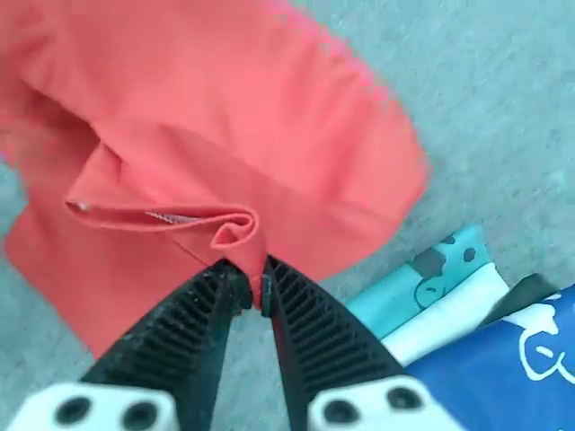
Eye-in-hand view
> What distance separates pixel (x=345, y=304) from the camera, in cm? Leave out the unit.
27.1
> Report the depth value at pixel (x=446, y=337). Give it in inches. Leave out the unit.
9.6
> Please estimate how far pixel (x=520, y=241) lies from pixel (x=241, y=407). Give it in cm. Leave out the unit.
22.3
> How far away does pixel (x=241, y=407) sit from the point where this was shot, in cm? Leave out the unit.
27.5
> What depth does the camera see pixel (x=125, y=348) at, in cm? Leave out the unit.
8.9
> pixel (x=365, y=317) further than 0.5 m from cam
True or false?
False.
